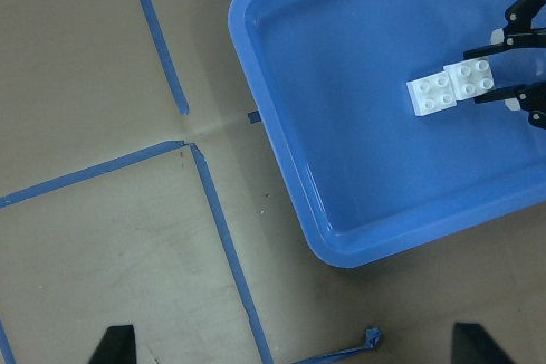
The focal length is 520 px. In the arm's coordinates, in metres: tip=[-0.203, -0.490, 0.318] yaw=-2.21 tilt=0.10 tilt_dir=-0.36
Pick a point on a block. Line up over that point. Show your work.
Block: pixel (430, 92)
Spot straight below the gripper: (282, 198)
Error right in the picture ~ 0.132 m
Error up in the picture ~ 0.096 m
Picture right, in the arm's axes = (cos(yaw), sin(yaw)) = (cos(-2.21), sin(-2.21)) = (-0.597, -0.803)
Picture up, in the arm's axes = (-sin(yaw), cos(yaw)) = (0.803, -0.597)
Move = error right * picture right + error up * picture up = 0.132 * (-0.597, -0.803) + 0.096 * (0.803, -0.597) = (-0.002, -0.163) m
Goal = tip + move = (-0.203, -0.490) + (-0.002, -0.163) = (-0.205, -0.653) m
Length of the move = sqrt((-0.002)**2 + (-0.163)**2) = 0.163 m
Lined up to begin with (within 0.02 m)? 0.163 >= 0.02, so no
